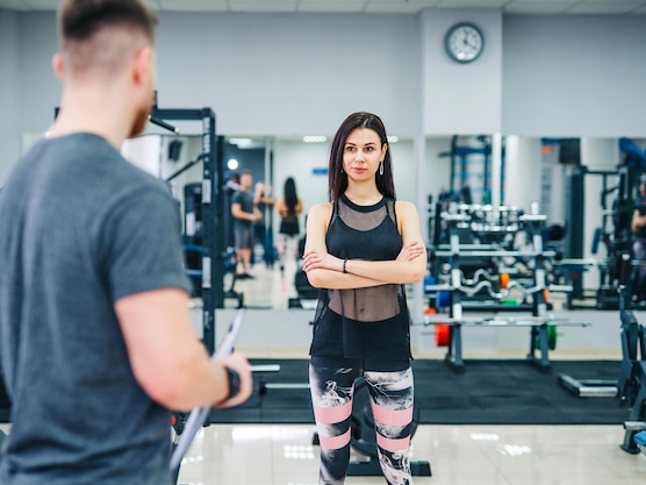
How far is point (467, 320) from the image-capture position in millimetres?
6207

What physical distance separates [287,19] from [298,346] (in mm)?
3016

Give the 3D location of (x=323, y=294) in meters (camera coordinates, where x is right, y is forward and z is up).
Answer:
(0.00, 2.43, -0.17)

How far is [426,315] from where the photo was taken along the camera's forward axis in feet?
20.6

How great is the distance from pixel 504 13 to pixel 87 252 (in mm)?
6752

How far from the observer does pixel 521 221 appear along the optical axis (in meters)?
6.28

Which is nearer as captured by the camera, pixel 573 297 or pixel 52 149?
pixel 52 149

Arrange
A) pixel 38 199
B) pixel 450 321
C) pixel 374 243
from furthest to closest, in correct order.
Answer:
pixel 450 321 → pixel 374 243 → pixel 38 199

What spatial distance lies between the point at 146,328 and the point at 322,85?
6.26 m

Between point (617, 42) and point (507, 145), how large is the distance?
1.47 metres

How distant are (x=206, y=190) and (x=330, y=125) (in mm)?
2827

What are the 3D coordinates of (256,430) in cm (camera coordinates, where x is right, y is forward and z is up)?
(-40, 451, -112)

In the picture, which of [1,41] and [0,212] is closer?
[0,212]

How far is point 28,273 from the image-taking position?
3.35 feet

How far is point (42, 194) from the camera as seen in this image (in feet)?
3.31

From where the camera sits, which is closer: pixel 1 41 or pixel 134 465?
pixel 134 465

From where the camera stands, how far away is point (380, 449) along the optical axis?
2.37m

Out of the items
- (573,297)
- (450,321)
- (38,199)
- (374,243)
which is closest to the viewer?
(38,199)

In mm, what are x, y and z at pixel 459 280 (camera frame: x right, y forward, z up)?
(1118, 6257, -314)

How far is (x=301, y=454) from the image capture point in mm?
4102

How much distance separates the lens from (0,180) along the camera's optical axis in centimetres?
680

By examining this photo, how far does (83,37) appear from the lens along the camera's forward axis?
3.47ft

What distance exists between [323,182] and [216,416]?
9.67ft
